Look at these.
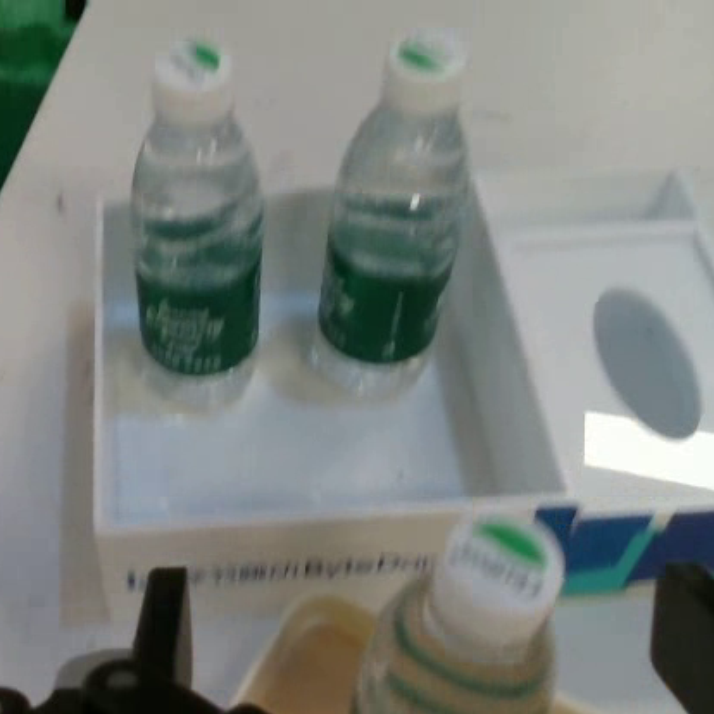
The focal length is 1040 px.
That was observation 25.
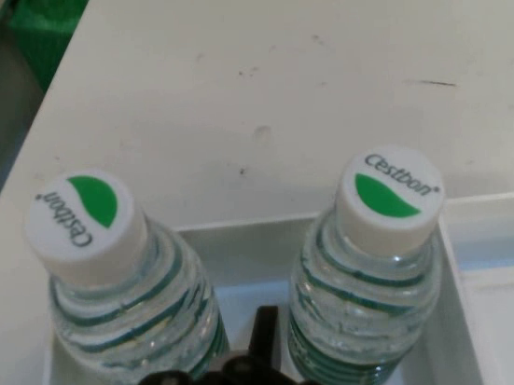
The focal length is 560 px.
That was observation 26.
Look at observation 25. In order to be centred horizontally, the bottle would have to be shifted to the right.
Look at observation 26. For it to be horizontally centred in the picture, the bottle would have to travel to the left.
